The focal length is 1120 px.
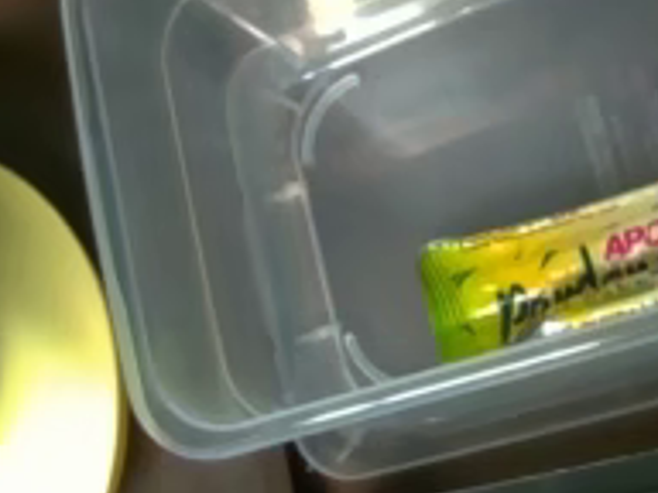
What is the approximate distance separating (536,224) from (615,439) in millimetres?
62

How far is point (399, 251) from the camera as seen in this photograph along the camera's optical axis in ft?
1.08

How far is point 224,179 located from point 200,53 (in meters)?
0.04

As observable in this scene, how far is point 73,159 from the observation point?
0.38 meters

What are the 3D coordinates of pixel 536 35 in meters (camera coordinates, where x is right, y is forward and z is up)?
(0.060, 0.327, 0.061)

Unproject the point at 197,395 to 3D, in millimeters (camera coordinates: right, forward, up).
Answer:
(-29, 243, -33)

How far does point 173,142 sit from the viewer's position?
27.9 centimetres

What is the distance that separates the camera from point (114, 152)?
0.832 ft

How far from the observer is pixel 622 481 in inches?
11.49

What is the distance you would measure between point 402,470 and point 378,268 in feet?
0.20

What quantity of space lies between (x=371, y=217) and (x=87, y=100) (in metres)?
0.11

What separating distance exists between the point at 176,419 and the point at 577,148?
14.6 centimetres

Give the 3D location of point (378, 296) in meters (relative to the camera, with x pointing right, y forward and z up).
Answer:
(0.015, 0.330, -0.015)

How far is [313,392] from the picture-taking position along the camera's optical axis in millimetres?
321

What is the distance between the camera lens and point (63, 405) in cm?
36.1

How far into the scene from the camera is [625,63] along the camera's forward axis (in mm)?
316

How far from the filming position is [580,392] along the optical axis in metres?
0.29

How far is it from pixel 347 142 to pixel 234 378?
0.342ft
